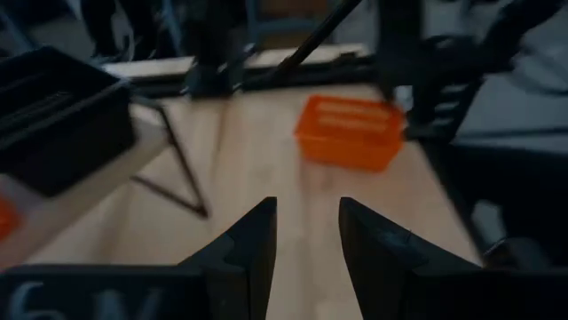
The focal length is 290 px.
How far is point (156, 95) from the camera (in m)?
0.614
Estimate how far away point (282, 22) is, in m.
2.212
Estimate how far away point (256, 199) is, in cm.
40.8
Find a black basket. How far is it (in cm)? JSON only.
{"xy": [66, 123], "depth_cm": 21.0}
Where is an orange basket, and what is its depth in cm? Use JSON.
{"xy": [348, 133], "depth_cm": 48.6}
